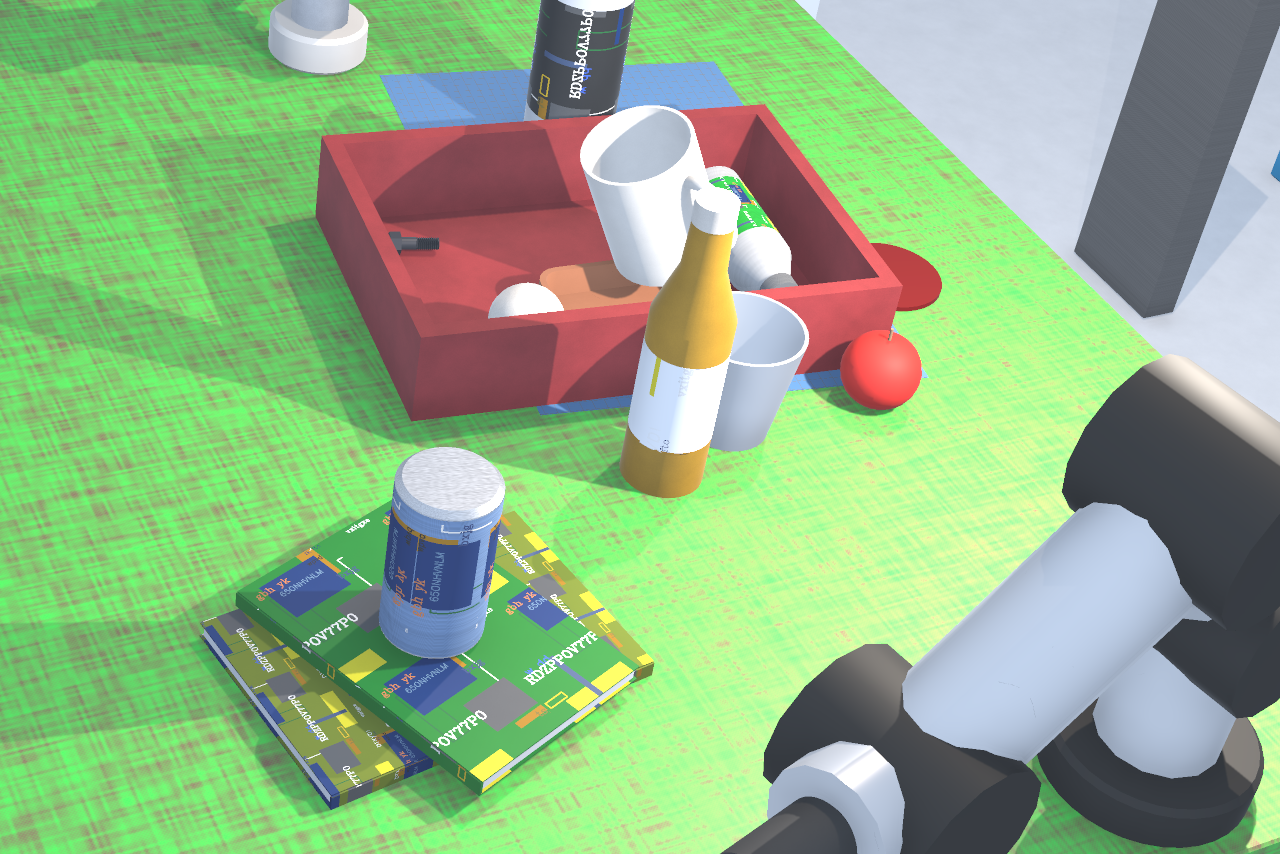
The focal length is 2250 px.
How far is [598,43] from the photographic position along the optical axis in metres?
1.819

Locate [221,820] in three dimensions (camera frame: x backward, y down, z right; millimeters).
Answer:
(-1295, 226, -241)

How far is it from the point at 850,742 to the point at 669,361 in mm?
356

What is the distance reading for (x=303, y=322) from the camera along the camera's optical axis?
1.672 metres

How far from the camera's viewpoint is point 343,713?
4.454 ft

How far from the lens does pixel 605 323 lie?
161.0cm

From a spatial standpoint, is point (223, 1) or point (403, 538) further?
point (223, 1)

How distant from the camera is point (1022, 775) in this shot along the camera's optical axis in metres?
1.236

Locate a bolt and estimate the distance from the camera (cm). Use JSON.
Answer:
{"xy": [413, 242], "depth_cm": 174.9}

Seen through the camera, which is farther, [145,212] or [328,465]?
[145,212]

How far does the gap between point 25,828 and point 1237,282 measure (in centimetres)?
261.8

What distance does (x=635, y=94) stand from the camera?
6.578ft

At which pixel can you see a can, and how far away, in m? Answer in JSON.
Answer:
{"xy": [440, 552], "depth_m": 1.328}

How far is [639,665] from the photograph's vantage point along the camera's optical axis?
4.687 ft

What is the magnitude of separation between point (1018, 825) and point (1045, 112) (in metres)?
2.711

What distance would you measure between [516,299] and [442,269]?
12.9 centimetres

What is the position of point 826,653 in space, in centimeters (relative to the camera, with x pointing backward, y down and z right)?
(-148.2, 14.9, 12.3)

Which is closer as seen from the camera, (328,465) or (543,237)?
(328,465)

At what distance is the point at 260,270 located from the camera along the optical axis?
1714mm
